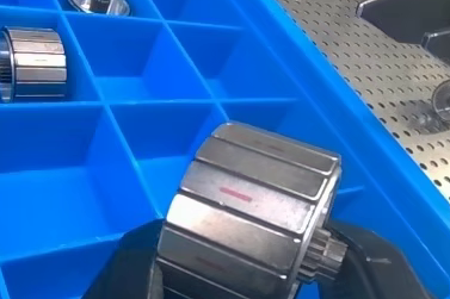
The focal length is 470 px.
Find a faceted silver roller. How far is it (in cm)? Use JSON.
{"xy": [245, 237], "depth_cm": 7.5}
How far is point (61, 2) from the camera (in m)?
0.24
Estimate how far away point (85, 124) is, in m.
0.17
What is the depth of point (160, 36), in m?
0.23
